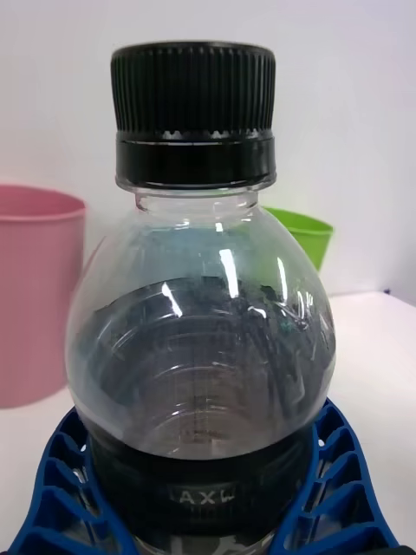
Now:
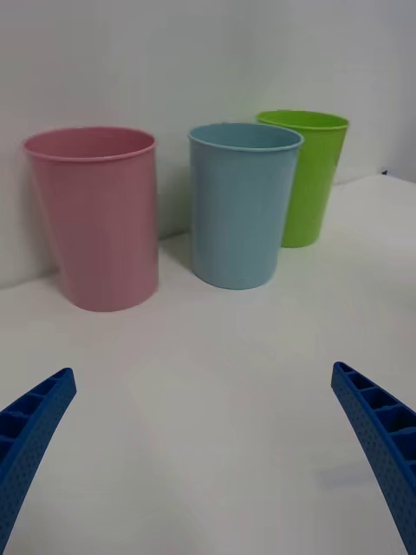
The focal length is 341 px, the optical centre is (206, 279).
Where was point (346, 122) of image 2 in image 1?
[330, 228]
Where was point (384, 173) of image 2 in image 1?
[386, 291]
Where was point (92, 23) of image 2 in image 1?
[50, 85]
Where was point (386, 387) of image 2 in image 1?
out of view
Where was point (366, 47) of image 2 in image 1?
[365, 162]
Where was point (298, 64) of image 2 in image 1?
[288, 165]
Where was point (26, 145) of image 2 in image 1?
out of view
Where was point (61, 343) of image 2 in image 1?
out of view
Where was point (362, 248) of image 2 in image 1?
[342, 378]
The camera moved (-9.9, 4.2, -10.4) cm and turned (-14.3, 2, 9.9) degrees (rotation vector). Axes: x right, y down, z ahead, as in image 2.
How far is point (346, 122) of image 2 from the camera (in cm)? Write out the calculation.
In image 1: (330, 228)
Lens distortion: small
Without the rotation = (330, 228) rotated by (14.3, -2, -9.9) degrees = (307, 115)
Shift in x = 307 - 346 = -39 px
Pixels from centre = 307 - 206 = 101 px
Depth = (focal length · move right - pixels from centre · move ahead) / shift = (341 · (-9.9) - 101 · (-10.4)) / (-39) = (-3375.9 - (-1050.4)) / (-39) = -2325.5 / (-39) = 59.6 cm
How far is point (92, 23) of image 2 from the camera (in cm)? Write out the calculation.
In image 1: (50, 85)
Lens distortion: small
Without the rotation = (50, 85) rotated by (14.3, -2, -9.9) degrees = (-43, -14)
Shift in x = -43 - 92 = -135 px
Pixels from centre = -43 - 206 = -249 px
Depth = (focal length · move right - pixels from centre · move ahead) / shift = (341 · (-9.9) - (-249) · (-10.4)) / (-135) = (-3375.9 - 2589.6) / (-135) = -5965.5 / (-135) = 44.2 cm
